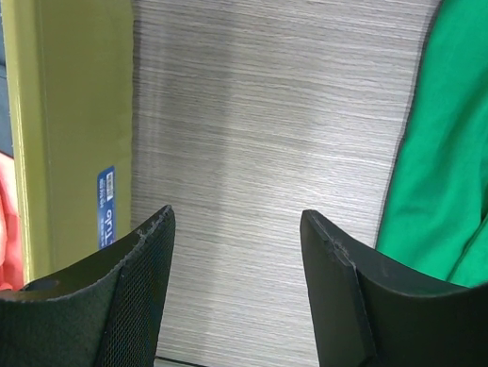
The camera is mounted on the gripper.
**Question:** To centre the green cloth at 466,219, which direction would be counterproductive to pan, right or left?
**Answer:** left

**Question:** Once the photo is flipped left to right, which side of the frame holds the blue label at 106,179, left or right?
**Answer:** right

